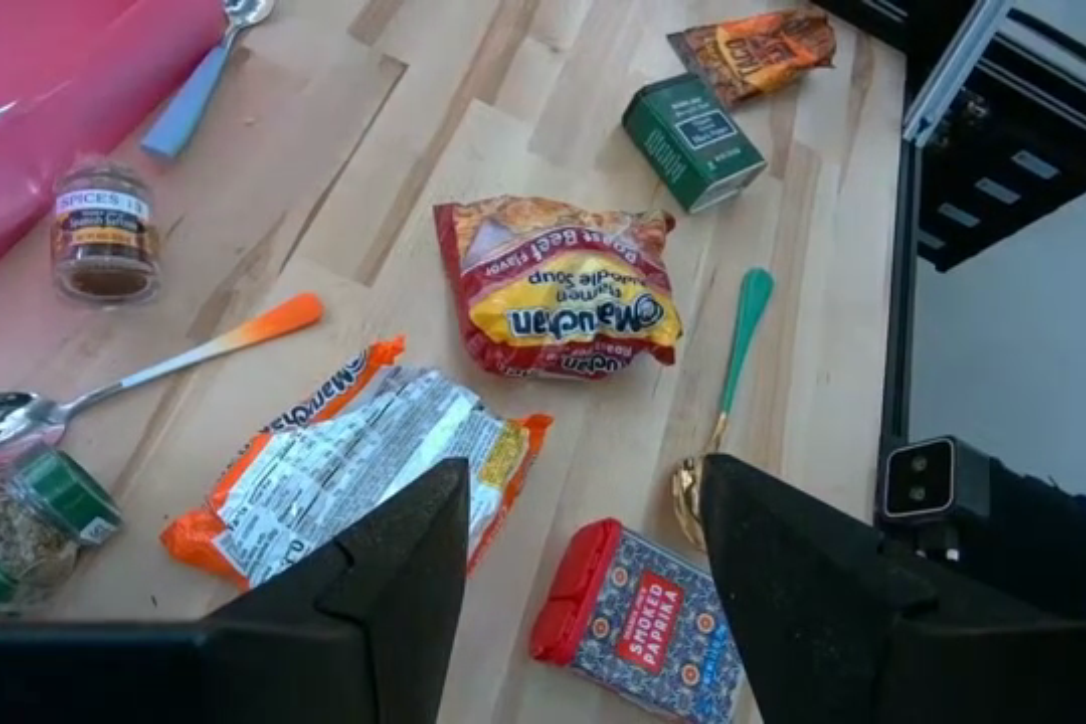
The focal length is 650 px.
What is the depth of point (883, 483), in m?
0.386
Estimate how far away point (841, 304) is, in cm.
44.1
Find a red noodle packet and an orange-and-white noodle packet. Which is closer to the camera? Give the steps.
Red noodle packet: pixel (556, 286), depth ~ 32.8 cm
Orange-and-white noodle packet: pixel (363, 473), depth ~ 27.0 cm
Depths: 27.0 < 32.8
Answer: orange-and-white noodle packet
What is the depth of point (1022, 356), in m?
1.664
